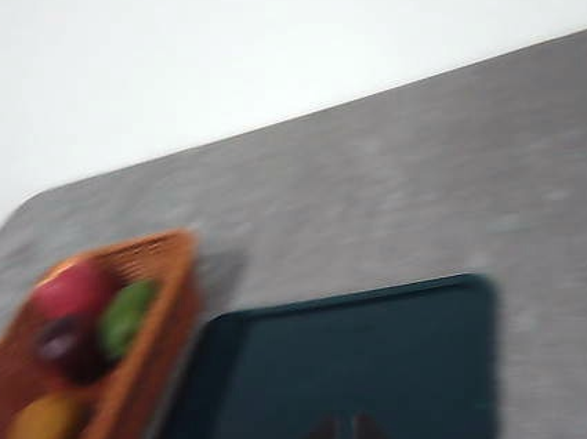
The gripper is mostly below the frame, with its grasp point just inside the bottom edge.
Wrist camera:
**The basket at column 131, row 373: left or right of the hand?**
left

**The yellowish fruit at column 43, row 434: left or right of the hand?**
left

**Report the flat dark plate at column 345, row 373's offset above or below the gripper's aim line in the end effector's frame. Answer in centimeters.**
15.7 centimeters down

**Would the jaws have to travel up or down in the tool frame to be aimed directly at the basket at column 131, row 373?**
down

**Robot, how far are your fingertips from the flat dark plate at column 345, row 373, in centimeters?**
34.4 centimeters

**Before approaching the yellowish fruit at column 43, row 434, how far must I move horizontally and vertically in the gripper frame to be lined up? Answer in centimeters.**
22.8 centimeters left, then 20.5 centimeters down

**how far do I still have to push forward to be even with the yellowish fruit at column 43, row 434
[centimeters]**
30.0 centimeters

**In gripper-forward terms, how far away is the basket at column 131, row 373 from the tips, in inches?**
12.3 inches

